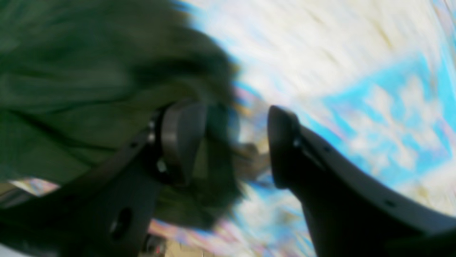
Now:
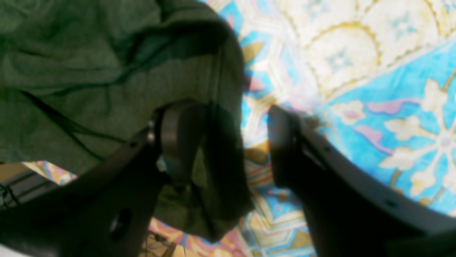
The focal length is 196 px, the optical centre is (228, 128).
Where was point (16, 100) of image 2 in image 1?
[15, 123]
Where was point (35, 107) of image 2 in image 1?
[36, 128]
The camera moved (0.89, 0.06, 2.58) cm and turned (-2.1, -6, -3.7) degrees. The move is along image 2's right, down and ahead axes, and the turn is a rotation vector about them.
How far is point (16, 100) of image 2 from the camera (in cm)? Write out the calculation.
Same point in image 1: (15, 123)
Lens distortion: small
Without the rotation = (15, 123) rotated by (2.1, 6, 3.7) degrees = (56, 105)
Shift in x = 56 - 16 = 40 px
Pixels from centre = 56 - 228 = -172 px
Depth = (focal length · move right - pixels from centre · move ahead) / shift = (196 · 0.89 - (-172) · 2.58) / 40 = (174.44 - (-443.76)) / 40 = 618.2 / 40 = 15.5 cm
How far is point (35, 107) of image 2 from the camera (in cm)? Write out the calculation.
Same point in image 1: (36, 128)
Lens distortion: small
Without the rotation = (36, 128) rotated by (2.1, 6, 3.7) degrees = (73, 110)
Shift in x = 73 - 35 = 38 px
Pixels from centre = 73 - 228 = -155 px
Depth = (focal length · move right - pixels from centre · move ahead) / shift = (196 · 0.89 - (-155) · 2.58) / 38 = (174.44 - (-399.9)) / 38 = 574.34 / 38 = 15.1 cm
